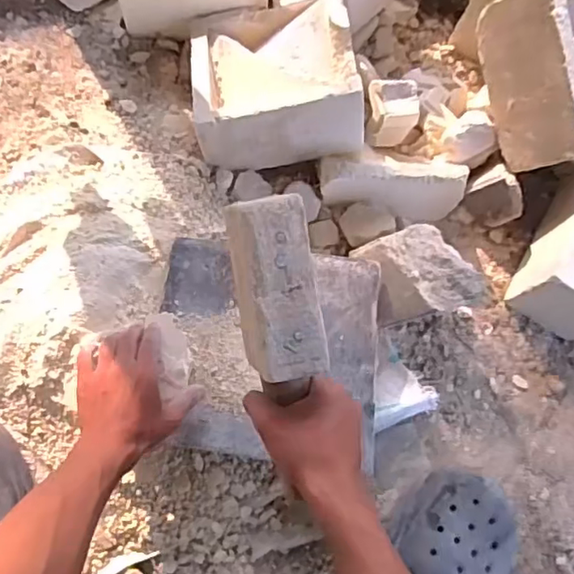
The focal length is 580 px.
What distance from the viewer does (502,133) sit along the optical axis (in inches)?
31.43

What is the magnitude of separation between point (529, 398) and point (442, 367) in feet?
0.366

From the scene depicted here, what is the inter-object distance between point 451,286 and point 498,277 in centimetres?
15.6

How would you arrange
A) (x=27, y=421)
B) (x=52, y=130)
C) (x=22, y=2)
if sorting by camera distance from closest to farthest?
1. (x=27, y=421)
2. (x=52, y=130)
3. (x=22, y=2)

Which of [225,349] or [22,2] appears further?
[22,2]

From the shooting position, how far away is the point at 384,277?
71.2cm

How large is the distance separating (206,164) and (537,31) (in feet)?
1.274

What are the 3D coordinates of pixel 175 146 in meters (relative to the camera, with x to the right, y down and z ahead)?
(-0.156, -0.185, 0.772)

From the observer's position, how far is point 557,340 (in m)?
0.809

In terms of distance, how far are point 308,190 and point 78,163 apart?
0.980 ft

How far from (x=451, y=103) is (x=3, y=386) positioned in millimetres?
686

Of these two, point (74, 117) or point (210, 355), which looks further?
point (74, 117)

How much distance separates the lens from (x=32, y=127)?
2.459ft

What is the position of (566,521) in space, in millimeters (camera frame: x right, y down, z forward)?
(303, 269, 710)

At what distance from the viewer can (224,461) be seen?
24.74 inches

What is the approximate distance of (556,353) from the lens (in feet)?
2.623

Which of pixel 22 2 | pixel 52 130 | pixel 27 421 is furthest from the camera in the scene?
pixel 22 2

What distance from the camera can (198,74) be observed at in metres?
0.748

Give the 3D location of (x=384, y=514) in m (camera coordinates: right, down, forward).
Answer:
(0.103, 0.259, 0.668)

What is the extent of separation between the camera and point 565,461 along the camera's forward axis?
0.745 meters

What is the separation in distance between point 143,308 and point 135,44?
41.6 centimetres

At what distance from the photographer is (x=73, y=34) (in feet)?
2.664
